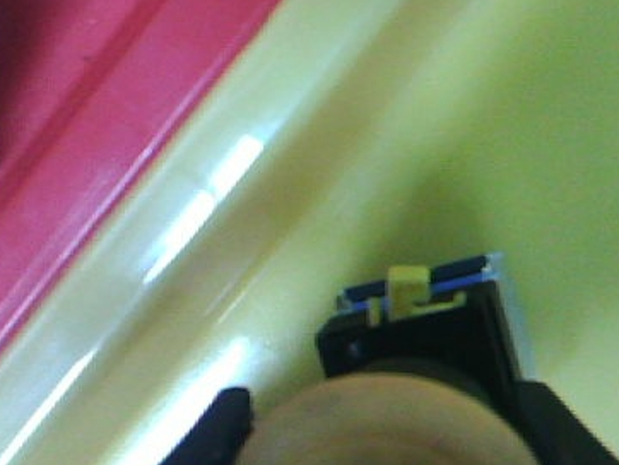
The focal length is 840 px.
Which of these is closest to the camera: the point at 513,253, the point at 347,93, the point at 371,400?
the point at 371,400

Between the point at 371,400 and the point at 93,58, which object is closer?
the point at 371,400

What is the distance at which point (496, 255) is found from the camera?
0.533ft

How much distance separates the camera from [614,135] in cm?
15.8

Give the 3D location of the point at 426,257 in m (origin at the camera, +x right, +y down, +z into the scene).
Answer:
(0.023, 0.005, 0.165)

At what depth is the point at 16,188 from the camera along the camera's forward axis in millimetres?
142

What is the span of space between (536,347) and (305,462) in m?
0.093

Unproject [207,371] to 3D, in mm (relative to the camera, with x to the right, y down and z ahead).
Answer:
(-20, 28, 172)

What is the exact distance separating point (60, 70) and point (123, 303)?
51 mm

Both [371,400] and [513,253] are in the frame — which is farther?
[513,253]

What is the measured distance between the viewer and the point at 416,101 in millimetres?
161

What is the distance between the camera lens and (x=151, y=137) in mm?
138

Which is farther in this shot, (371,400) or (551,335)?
(551,335)

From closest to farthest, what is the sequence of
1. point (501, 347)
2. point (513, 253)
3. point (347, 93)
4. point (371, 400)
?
1. point (371, 400)
2. point (501, 347)
3. point (347, 93)
4. point (513, 253)

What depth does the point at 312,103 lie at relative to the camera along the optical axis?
0.137 m

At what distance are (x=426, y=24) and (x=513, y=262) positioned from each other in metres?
0.049

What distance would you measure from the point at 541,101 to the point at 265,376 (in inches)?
3.03

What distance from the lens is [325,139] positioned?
14.9 centimetres

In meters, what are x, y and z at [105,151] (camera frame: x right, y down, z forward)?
(-0.033, -0.013, 0.139)

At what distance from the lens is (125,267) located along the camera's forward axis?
141 millimetres

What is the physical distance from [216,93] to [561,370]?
0.087 m

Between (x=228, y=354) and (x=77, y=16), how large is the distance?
7.1 centimetres

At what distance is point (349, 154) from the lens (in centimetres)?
16.1
